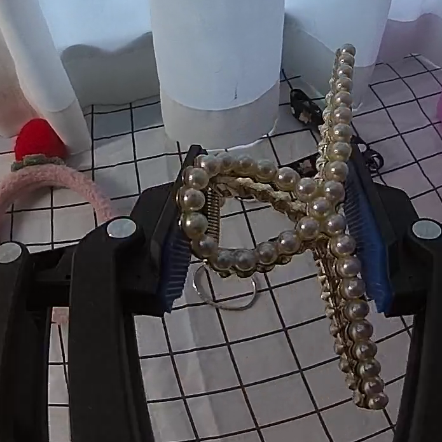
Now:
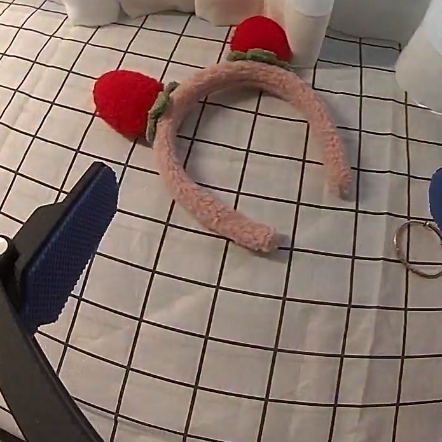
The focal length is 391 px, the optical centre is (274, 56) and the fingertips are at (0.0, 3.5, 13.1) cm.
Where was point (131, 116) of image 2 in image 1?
out of view
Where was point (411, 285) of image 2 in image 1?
[226, 320]
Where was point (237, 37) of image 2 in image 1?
[18, 146]
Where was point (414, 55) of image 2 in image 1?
[164, 108]
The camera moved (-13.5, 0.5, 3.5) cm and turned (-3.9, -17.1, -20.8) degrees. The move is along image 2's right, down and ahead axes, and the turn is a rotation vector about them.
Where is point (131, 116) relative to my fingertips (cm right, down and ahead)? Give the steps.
Same point in image 1: out of view, so can't triangulate
Estimated depth ≈ 29.9 cm
Right of the camera ≈ -11.5 cm
Down from the camera ≈ 4.9 cm
Offset = (right, down, depth) - fingertips = (-11.5, 4.9, 29.9) - (0.0, 3.5, 13.1) = (-11.5, 1.4, 16.8) cm
Would closing now pinch that exact spot? no
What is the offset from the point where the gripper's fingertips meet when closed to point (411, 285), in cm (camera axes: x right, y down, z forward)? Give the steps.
Same point in image 1: (226, 320)
Lens distortion: too large to triangulate
Estimated depth ≈ 25.1 cm
Right of the camera ≈ 10.6 cm
Down from the camera ≈ 17.7 cm
Offset = (right, down, depth) - fingertips = (10.6, 17.7, 25.1) - (0.0, 3.5, 13.1) = (10.6, 14.2, 12.0) cm
Would closing now pinch that exact spot? no
